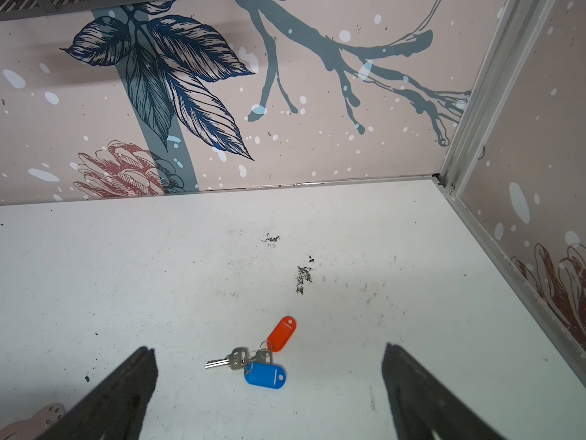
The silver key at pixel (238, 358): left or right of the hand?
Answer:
Left.
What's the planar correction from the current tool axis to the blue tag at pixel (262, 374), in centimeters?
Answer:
Left: 0.7 cm, down: 19.7 cm.
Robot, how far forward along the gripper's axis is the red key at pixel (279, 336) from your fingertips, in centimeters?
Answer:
15.8 cm.
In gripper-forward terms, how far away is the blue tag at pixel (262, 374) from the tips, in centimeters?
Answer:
11.8 cm.
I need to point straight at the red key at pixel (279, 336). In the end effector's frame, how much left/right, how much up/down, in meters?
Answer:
Right: 0.015 m, down: 0.186 m.
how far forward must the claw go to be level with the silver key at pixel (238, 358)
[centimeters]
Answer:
13.8 cm.
